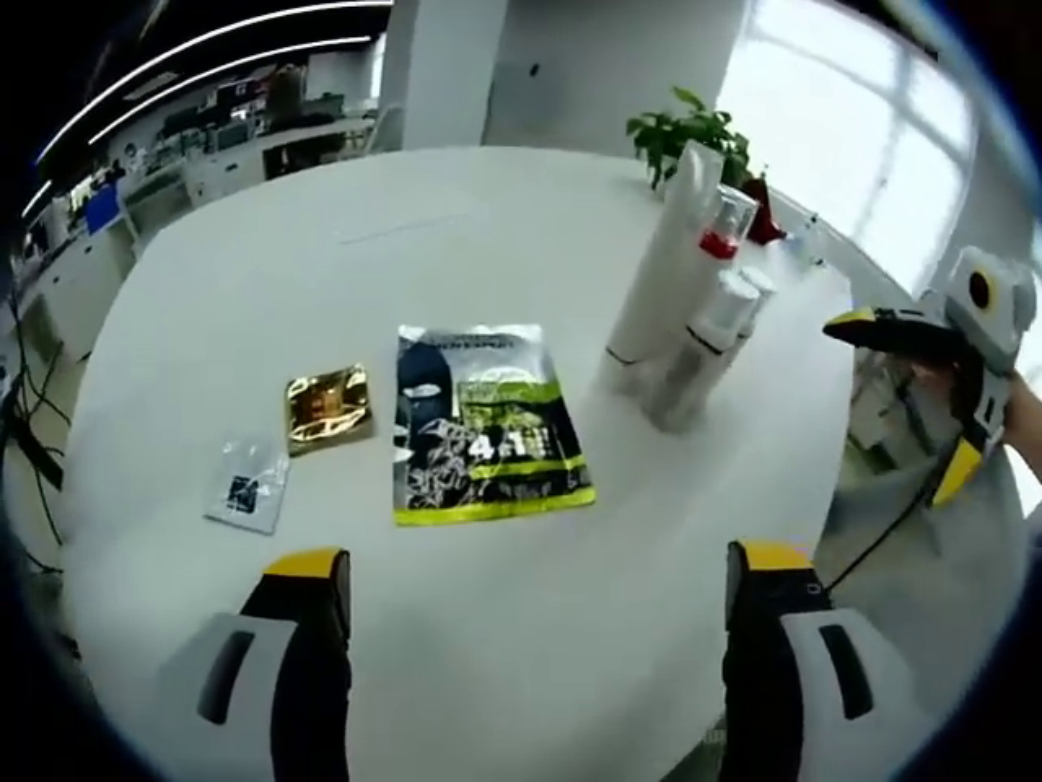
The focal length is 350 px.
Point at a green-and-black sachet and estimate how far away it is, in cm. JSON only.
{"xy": [481, 427], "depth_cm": 22.1}
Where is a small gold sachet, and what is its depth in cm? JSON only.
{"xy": [326, 408], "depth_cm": 21.0}
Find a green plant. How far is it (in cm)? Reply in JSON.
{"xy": [692, 131], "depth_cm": 62.8}
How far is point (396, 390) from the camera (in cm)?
23.1
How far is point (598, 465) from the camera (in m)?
0.220
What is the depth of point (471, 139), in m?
2.386
